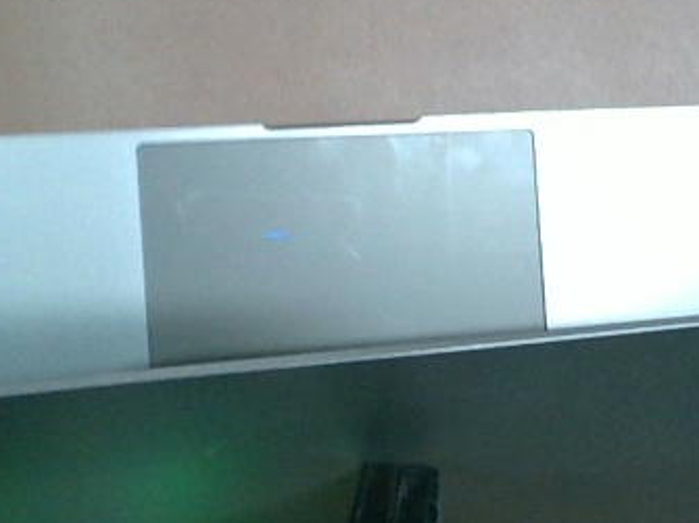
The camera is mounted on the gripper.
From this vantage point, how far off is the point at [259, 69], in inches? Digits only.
11.0
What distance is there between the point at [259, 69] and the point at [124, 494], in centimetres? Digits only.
15.9
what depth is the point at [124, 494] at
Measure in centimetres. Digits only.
16.7
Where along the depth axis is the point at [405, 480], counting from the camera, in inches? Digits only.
6.1
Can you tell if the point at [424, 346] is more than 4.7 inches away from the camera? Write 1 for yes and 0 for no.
1
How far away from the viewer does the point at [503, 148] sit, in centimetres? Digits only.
28.4
